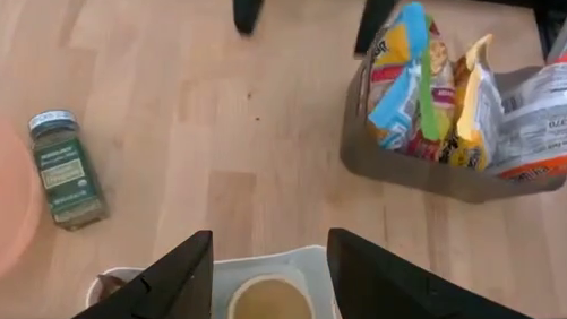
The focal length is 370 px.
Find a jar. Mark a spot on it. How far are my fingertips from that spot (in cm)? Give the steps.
Where the fingertips would meet: at (267, 241), depth ≈ 11.0 cm
Jar: at (74, 191), depth ≈ 32.0 cm
Ahead = object depth - fingertip depth = 32.0 - 11.0 = 21.0 cm
Right of the fingertips ≈ -15.0 cm
Down from the fingertips ≈ -0.6 cm
Total distance = √(ahead² + right² + down²) = √(21.0² + (-15.0)² + (-0.6)²) = 25.8 cm
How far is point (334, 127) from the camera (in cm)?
41.3
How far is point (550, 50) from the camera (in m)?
0.471
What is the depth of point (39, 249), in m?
0.344
